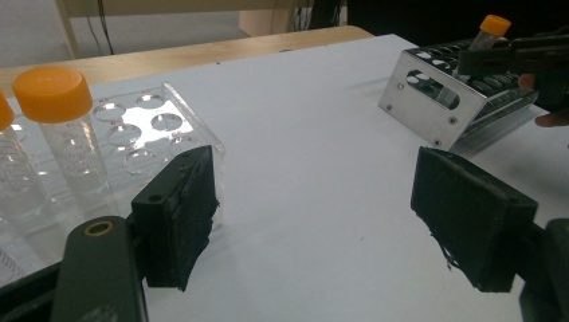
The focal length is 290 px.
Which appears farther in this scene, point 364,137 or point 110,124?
point 364,137

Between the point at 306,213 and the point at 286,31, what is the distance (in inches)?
69.92

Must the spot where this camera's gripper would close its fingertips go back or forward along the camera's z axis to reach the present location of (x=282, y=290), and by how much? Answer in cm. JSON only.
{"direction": "forward", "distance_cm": 7.1}

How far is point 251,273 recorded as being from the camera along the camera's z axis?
18.8cm

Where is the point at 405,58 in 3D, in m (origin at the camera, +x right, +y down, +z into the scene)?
(0.135, -0.114, 0.321)

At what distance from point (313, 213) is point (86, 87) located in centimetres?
17.2

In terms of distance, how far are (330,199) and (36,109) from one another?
0.198 metres

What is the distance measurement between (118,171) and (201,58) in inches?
12.78

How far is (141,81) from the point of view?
322 mm

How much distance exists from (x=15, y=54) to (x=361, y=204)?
2049 millimetres

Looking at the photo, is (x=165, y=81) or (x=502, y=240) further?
(x=165, y=81)

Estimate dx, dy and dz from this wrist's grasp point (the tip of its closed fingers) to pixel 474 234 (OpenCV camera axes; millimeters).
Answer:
(38, 17, -39)

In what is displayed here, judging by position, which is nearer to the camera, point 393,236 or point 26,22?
point 393,236

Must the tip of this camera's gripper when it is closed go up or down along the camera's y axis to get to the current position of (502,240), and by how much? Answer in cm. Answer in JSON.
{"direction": "down", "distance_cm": 1.6}

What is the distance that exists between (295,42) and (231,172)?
365mm

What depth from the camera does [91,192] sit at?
5.11 inches

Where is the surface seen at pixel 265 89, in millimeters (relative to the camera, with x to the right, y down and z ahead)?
(-23, -87, 354)

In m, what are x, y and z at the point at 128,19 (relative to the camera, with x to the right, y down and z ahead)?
(-1.104, -1.003, 2.047)

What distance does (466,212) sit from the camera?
0.249 feet

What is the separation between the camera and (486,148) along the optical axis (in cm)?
34.3

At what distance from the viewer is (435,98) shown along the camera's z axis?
0.312m

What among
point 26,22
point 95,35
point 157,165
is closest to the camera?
point 157,165

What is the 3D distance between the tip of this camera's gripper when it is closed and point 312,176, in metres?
0.150

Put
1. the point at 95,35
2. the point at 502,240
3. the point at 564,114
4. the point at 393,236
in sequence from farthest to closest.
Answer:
the point at 95,35 > the point at 564,114 > the point at 393,236 > the point at 502,240

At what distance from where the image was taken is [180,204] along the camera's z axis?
0.071m

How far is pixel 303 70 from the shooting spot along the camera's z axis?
1.333ft

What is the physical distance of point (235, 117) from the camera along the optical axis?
0.997 feet
